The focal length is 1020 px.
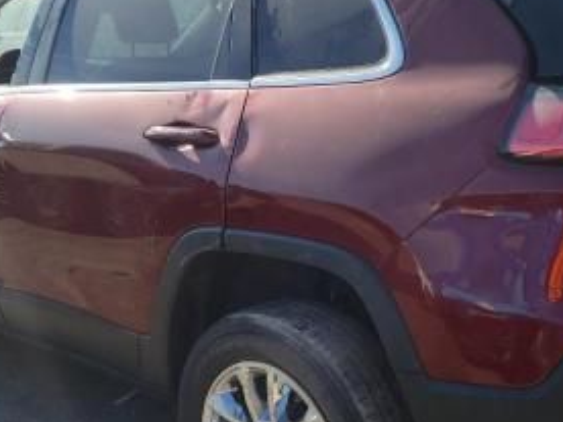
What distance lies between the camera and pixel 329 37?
9.05 feet

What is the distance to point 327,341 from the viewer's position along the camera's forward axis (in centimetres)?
263

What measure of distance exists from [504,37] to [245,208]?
0.81 metres

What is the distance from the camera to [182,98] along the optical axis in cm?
299

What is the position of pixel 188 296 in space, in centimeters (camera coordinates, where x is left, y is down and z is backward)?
(28, 26, -305)

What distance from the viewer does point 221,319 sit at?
118 inches

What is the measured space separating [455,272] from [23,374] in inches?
105

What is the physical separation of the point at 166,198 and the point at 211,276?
0.27 metres

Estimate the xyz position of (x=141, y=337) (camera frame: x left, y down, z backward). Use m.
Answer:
(0.43, 0.39, -3.16)

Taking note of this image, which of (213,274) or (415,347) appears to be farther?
(213,274)

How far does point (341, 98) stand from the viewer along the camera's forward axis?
8.56ft

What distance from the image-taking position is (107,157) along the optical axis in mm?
3129

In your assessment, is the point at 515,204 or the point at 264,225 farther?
the point at 264,225

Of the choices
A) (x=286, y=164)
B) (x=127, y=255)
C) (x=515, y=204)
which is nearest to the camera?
(x=515, y=204)

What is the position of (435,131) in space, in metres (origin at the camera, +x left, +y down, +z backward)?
(-0.36, -0.19, -2.39)

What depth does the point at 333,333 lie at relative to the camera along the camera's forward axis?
8.67 feet

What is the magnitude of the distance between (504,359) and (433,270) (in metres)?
0.26

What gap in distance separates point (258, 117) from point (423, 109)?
52 cm

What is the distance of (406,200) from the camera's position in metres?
2.40

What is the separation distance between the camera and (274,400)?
279 cm

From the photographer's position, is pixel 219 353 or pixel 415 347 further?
pixel 219 353

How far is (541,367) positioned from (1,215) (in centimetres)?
206

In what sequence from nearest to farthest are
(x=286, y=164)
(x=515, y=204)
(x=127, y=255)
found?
(x=515, y=204)
(x=286, y=164)
(x=127, y=255)
